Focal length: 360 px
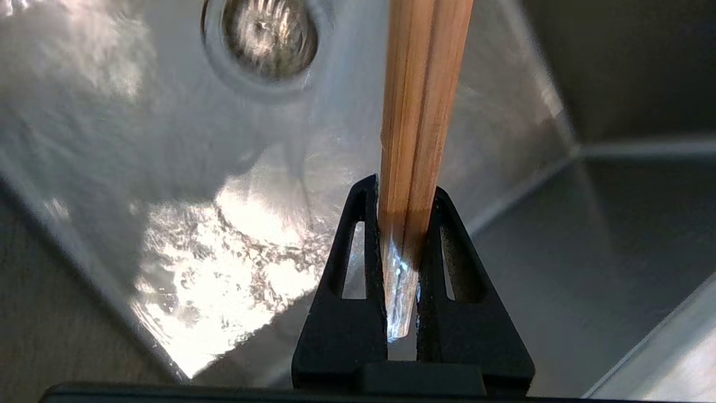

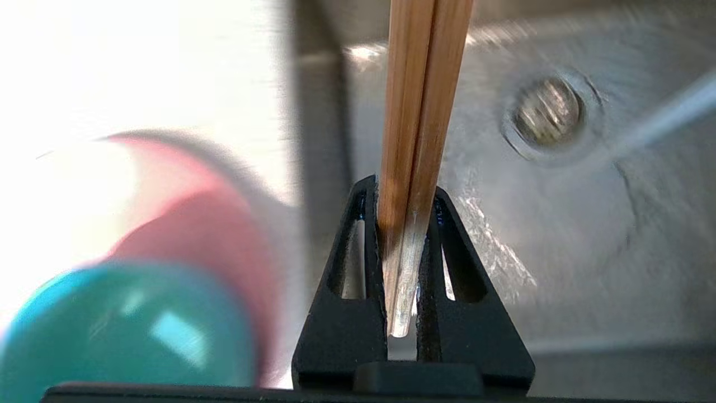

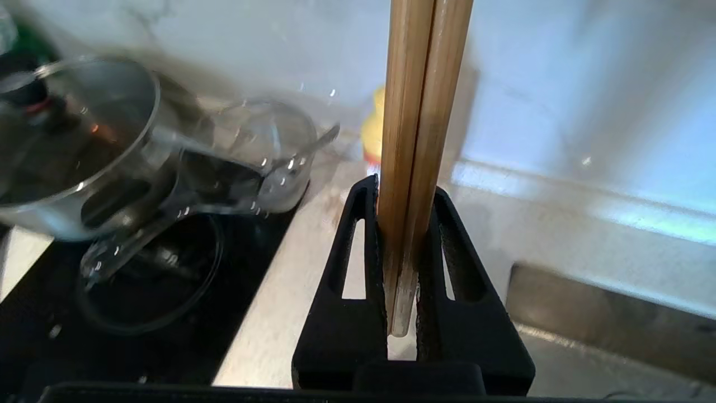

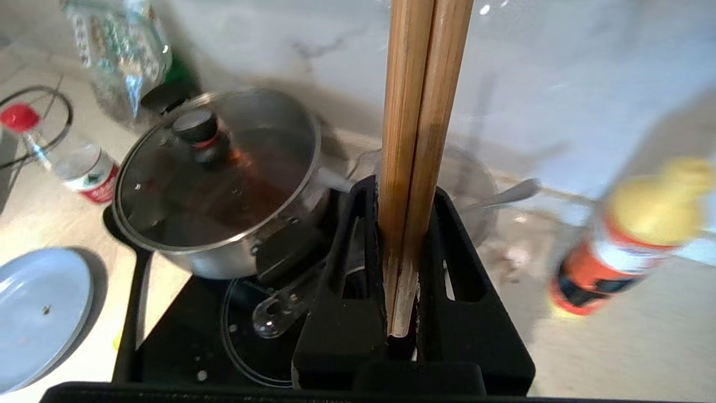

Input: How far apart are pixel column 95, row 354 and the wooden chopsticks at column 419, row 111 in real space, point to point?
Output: 53.7 centimeters.
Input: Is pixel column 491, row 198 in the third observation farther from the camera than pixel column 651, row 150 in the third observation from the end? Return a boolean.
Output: True
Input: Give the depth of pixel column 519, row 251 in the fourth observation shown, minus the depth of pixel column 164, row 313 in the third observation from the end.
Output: 22.9 centimeters.
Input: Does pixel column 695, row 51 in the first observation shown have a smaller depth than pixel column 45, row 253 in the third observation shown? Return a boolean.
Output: True
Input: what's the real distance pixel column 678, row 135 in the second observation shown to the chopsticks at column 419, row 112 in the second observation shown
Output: 45.8 centimeters.
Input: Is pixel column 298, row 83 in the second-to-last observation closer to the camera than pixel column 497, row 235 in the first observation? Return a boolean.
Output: False
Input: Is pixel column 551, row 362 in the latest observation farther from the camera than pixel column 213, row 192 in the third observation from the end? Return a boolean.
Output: True
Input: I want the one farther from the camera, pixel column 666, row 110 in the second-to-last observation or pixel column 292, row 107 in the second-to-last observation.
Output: Pixel column 292, row 107 in the second-to-last observation.
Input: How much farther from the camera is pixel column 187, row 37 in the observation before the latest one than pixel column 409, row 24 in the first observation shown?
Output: 40.9 centimeters.
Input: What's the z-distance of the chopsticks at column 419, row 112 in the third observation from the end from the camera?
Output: 8.5 centimeters.
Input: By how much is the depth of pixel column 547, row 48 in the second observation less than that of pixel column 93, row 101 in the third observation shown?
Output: 11.6 centimeters.
